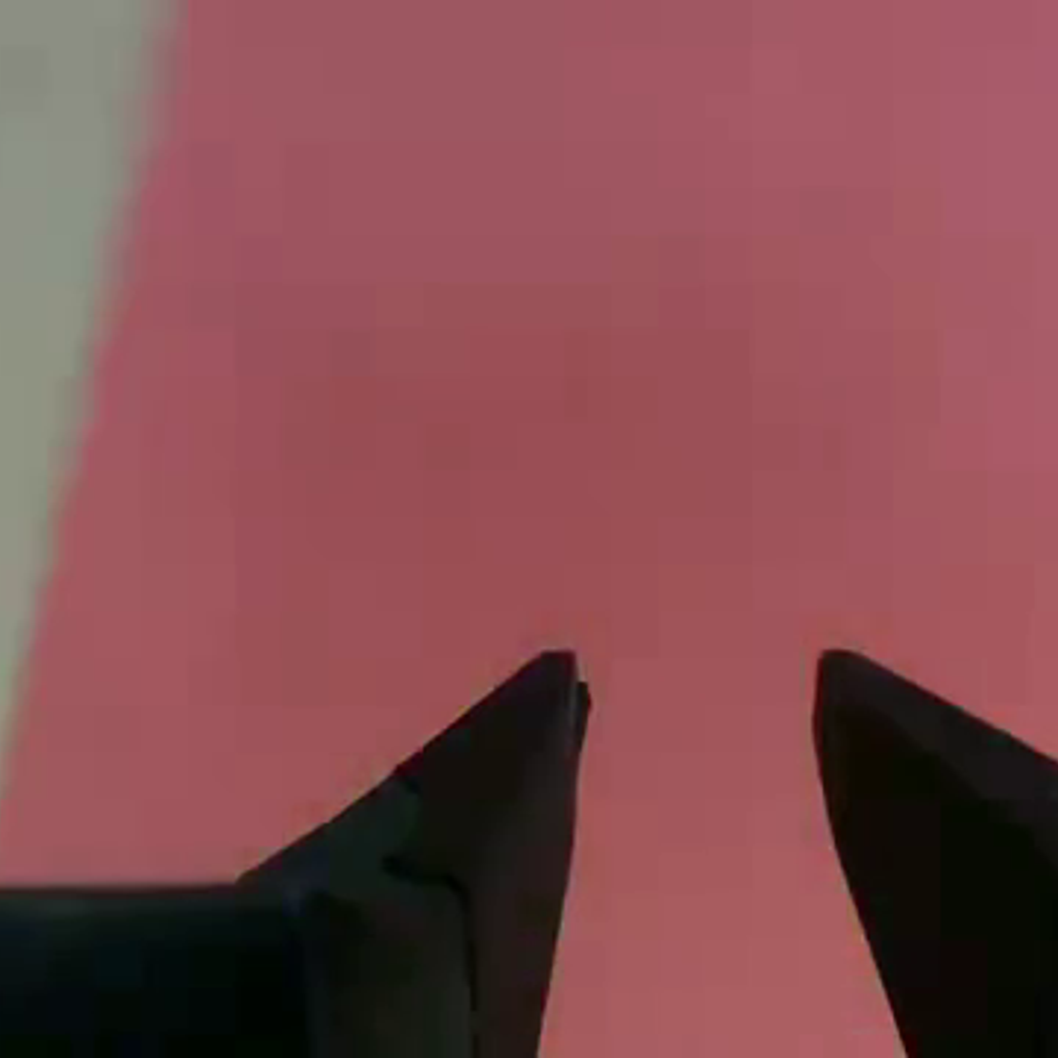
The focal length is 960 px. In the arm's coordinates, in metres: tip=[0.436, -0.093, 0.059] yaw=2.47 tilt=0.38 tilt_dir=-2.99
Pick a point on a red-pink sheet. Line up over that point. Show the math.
Red-pink sheet: at (706, 336)
Where the gripper would land: (591, 623)
Offset right in the image ≈ 0.018 m
Offset up in the image ≈ 0.049 m
Image right, in the arm's axes = (cos(yaw), sin(yaw)) = (cos(2.47), sin(2.47)) = (-0.783, 0.622)
Image up, in the arm's axes = (-sin(yaw), cos(yaw)) = (-0.622, -0.783)
Move = offset right * image right + offset up * image up = 0.018 * (-0.783, 0.622) + 0.049 * (-0.622, -0.783) = (-0.045, -0.027) m
Target = tip + move = (0.436, -0.093) + (-0.045, -0.027) = (0.391, -0.120) m
Distance to move = sqrt((-0.045)^2 + (-0.027)^2) = 0.052 m
Already lined up (within 0.02 m)? 0.052 >= 0.02, so no
